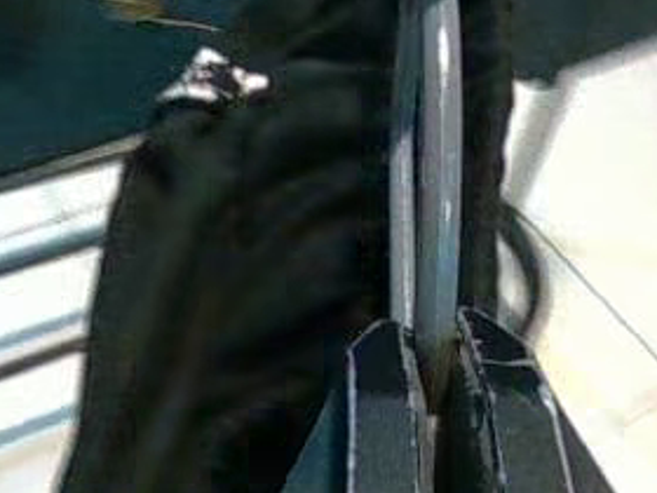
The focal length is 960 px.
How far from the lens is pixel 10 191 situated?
107.8 cm

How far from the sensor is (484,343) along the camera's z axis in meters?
0.095

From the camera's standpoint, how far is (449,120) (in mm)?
108

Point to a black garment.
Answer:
(247, 294)

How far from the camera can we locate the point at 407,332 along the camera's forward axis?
0.328 ft

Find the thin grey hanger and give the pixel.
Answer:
[437,10]

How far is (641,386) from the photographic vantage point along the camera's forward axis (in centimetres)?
114.2

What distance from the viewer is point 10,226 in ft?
3.459

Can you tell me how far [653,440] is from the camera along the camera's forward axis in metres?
1.096

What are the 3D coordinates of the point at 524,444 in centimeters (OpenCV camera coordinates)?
(1.7, 1.7, 8.0)

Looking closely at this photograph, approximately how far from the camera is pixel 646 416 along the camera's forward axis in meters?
1.115
